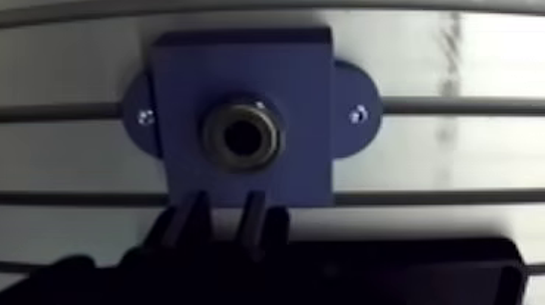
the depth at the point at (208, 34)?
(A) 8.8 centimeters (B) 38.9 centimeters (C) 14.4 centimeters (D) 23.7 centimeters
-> (D)
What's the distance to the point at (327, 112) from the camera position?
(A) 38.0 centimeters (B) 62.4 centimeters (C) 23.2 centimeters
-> (C)
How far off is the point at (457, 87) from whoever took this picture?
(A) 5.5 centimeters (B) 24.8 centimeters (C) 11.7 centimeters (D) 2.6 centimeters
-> (B)
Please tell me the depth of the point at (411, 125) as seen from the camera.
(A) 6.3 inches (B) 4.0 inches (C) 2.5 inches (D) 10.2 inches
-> (D)
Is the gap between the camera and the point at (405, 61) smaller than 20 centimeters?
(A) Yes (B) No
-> (B)
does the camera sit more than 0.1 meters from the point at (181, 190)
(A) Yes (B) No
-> (A)
